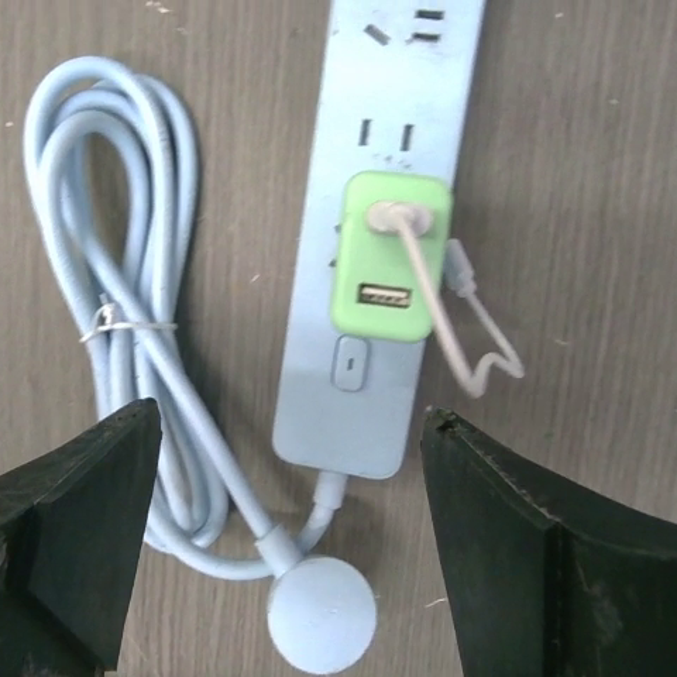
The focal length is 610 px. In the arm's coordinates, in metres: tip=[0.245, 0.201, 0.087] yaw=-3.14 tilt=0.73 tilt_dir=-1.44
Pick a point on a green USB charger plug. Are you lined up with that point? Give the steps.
Green USB charger plug: pixel (380, 309)
Going straight down, the gripper lands at: (308, 378)
Offset right in the picture ≈ 0.022 m
Offset up in the picture ≈ 0.027 m
Picture right, in the arm's axes = (cos(yaw), sin(yaw)) = (cos(-3.14), sin(-3.14)) = (-1.000, -0.002)
Picture up, in the arm's axes = (-sin(yaw), cos(yaw)) = (0.002, -1.000)
Move = offset right * picture right + offset up * picture up = 0.022 * (-1.000, -0.002) + 0.027 * (0.002, -1.000) = (-0.022, -0.027) m
New position = tip + move = (0.245, 0.201) + (-0.022, -0.027) = (0.223, 0.174) m
Length of the move = sqrt((-0.022)^2 + (-0.027)^2) = 0.035 m
Lined up (within 0.02 m)? 0.035 >= 0.02, so no
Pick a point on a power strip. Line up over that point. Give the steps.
Power strip: pixel (401, 52)
Going straight down, the gripper lands at: (308, 378)
Offset right in the picture ≈ 0.027 m
Offset up in the picture ≈ 0.099 m
Picture right, in the arm's axes = (cos(yaw), sin(yaw)) = (cos(-3.14), sin(-3.14)) = (-1.000, -0.002)
Picture up, in the arm's axes = (-sin(yaw), cos(yaw)) = (0.002, -1.000)
Move = offset right * picture right + offset up * picture up = 0.027 * (-1.000, -0.002) + 0.099 * (0.002, -1.000) = (-0.027, -0.099) m
New position = tip + move = (0.245, 0.201) + (-0.027, -0.099) = (0.218, 0.102) m
Length of the move = sqrt((-0.027)^2 + (-0.099)^2) = 0.103 m
Lined up before the move (within 0.02 m)? 0.103 >= 0.02, so no
